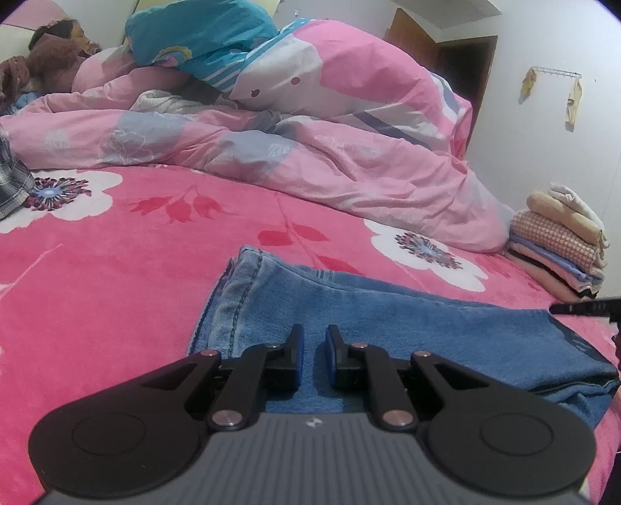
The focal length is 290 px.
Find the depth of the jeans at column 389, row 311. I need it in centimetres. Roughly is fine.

In this image, the depth of the jeans at column 389, row 311 is roughly 19 cm.

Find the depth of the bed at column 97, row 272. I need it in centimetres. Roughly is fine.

In this image, the depth of the bed at column 97, row 272 is roughly 18 cm.

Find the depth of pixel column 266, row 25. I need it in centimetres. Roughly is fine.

In this image, the depth of pixel column 266, row 25 is roughly 53 cm.

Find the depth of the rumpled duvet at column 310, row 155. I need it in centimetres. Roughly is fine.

In this image, the depth of the rumpled duvet at column 310, row 155 is roughly 57 cm.

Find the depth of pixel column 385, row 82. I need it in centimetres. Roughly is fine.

In this image, the depth of pixel column 385, row 82 is roughly 59 cm.

